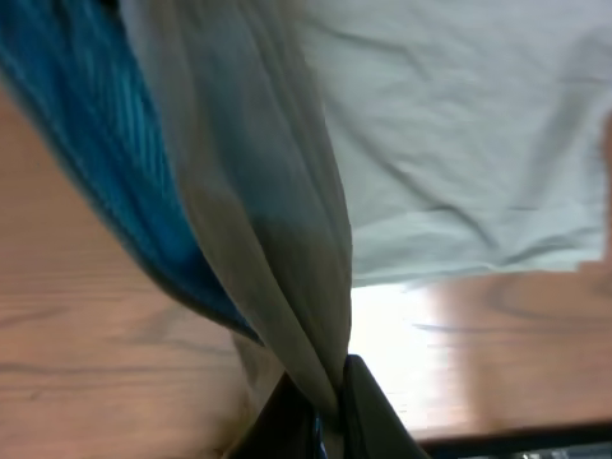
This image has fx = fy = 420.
**Question:** what depth is the surface at (x=467, y=297) at
(Unit: meters) Return JSON.
**Answer:** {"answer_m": 0.350}

**Question:** please estimate depth for the surface at (x=597, y=348)
(Unit: meters) Return JSON.
**Answer:** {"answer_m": 0.363}

**Question:** I need the actual distance from the surface at (x=429, y=343) to the surface at (x=467, y=297), not the on-screen one. (Unit: meters) Return JSON.
**Answer:** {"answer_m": 0.055}

**Question:** Say whether the surface at (x=334, y=117) is located less than 0.7 metres from the camera that shot this. Return JSON.
**Answer:** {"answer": true}

**Question:** depth of the surface at (x=42, y=274)
(Unit: meters) Return JSON.
**Answer:** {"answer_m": 0.358}

**Question:** In this photo, does the surface at (x=65, y=51) lie less than 0.1 metres from the point the shot was taken from? Return JSON.
**Answer:** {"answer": false}

**Question:** Tell me the distance from the viewpoint to the surface at (x=10, y=318). (Unit: meters) Return JSON.
**Answer:** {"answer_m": 0.375}

**Question:** If I drew a straight line from the surface at (x=597, y=348) to the surface at (x=10, y=318), how long would it be (meters)? Return JSON.
**Answer:** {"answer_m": 0.528}

